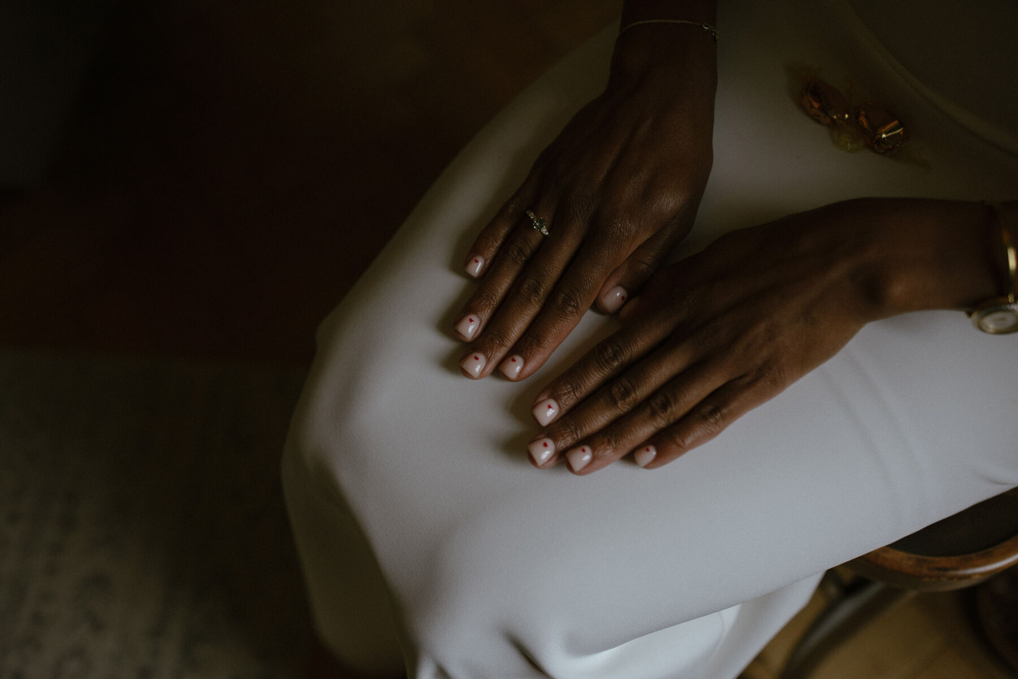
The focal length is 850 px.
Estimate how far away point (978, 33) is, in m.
0.39
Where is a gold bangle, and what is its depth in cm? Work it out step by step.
Pixel: (695, 24)
Opposite edges: (619, 29), (717, 30)
Span in pixels = √((717 − 619)² + (30 − 29)²) = 98 px
Physical span ≈ 5.2 cm
Distance = focal length × physical span ÷ span in pixels = 850 × 5.2 ÷ 98 = 45.1 cm
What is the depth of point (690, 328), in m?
0.39
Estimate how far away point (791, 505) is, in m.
0.37
